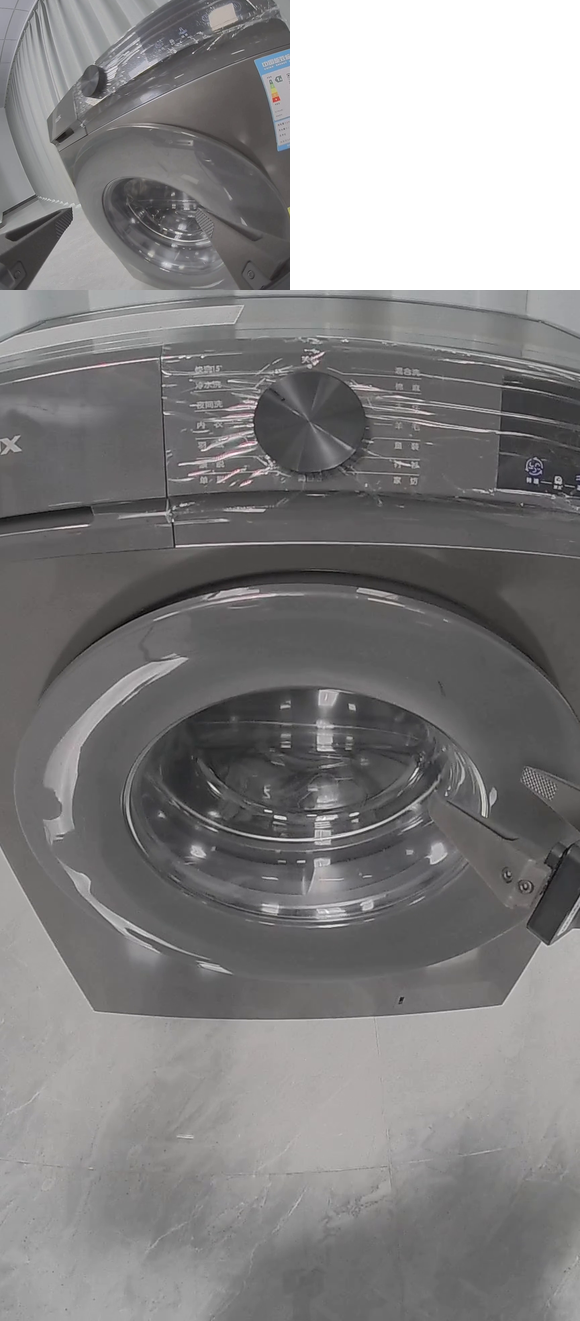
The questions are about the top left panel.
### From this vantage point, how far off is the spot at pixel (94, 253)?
around 732 mm

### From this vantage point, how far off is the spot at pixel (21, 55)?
around 1329 mm

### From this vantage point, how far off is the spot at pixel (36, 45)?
around 1058 mm

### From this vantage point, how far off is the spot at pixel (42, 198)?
around 2583 mm

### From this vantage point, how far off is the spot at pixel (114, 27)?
around 642 mm

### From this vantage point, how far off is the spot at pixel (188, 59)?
around 140 mm

